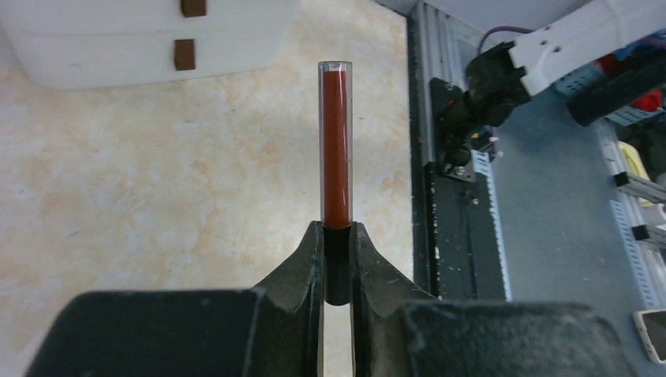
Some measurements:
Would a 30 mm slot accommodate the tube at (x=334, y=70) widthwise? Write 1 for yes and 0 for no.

1

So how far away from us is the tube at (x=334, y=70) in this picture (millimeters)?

126 mm

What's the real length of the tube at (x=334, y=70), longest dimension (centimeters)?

6.5 cm

